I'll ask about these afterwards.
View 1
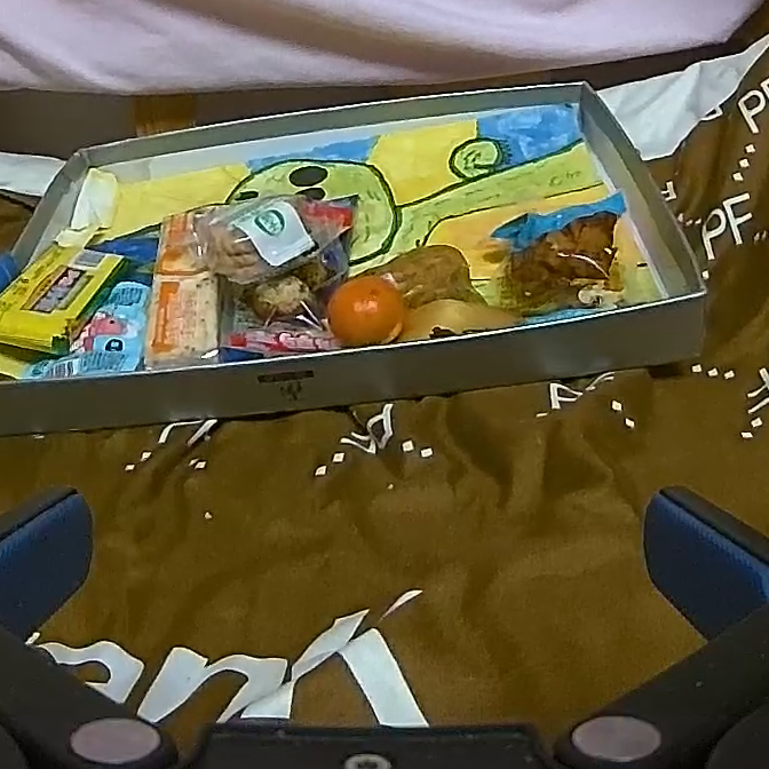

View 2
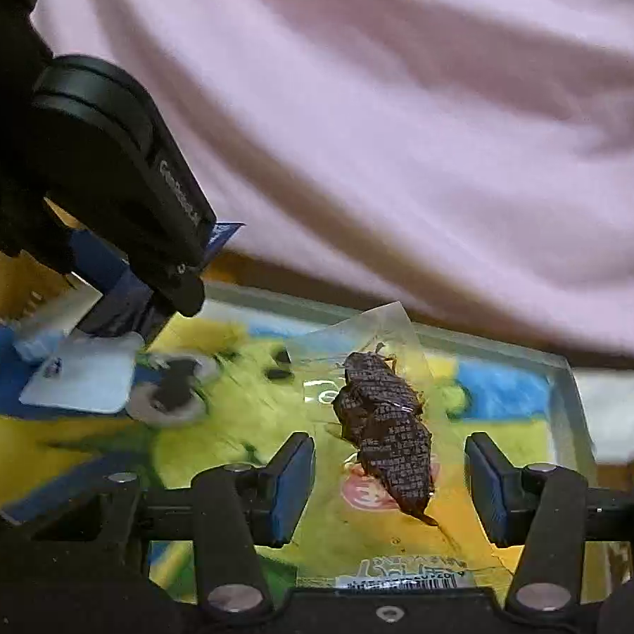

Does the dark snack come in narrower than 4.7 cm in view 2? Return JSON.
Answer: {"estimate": true}
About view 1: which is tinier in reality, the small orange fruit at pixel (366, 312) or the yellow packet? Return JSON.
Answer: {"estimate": "small orange fruit"}
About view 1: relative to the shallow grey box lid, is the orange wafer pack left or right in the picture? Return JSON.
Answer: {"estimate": "left"}
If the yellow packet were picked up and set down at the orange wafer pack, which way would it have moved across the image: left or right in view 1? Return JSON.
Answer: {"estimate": "right"}
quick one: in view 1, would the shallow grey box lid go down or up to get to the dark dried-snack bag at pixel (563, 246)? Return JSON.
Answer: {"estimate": "up"}
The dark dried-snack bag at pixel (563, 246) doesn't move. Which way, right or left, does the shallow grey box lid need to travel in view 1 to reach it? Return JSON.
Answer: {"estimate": "right"}
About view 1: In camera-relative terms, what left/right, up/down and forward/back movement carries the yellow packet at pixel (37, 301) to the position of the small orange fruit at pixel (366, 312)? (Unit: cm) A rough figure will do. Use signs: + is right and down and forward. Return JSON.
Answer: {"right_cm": 17, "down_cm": 0, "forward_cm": -6}
